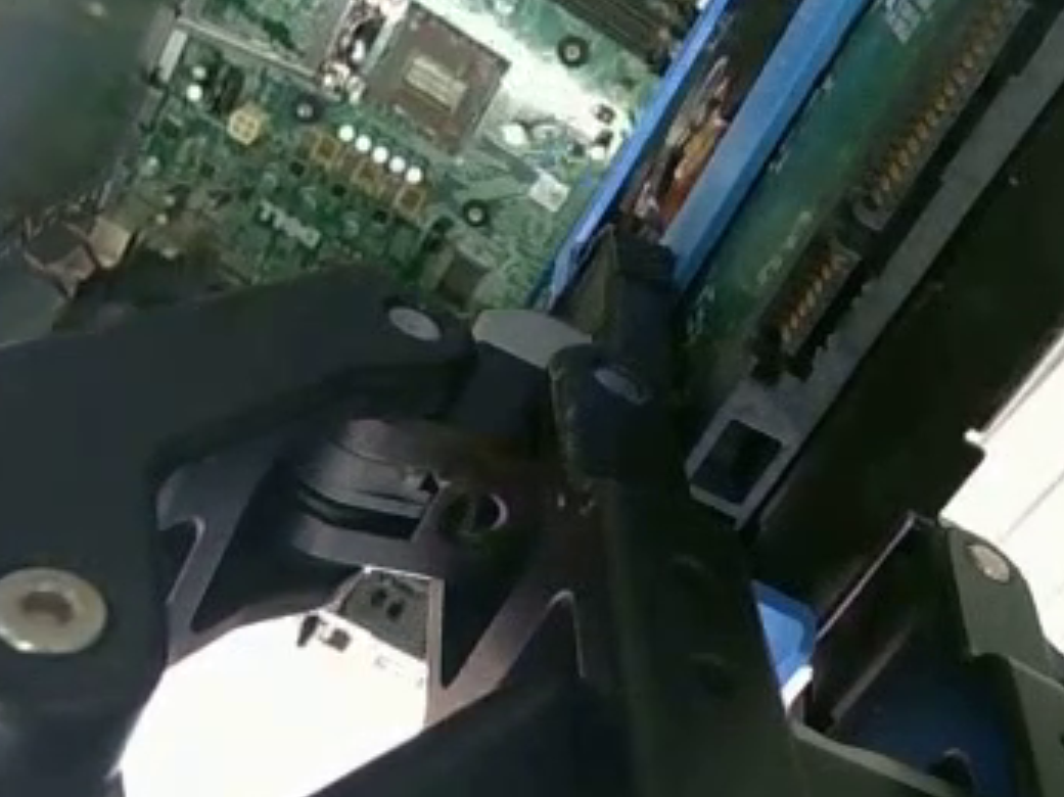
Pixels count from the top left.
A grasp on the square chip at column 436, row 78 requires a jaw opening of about 0.041 m.
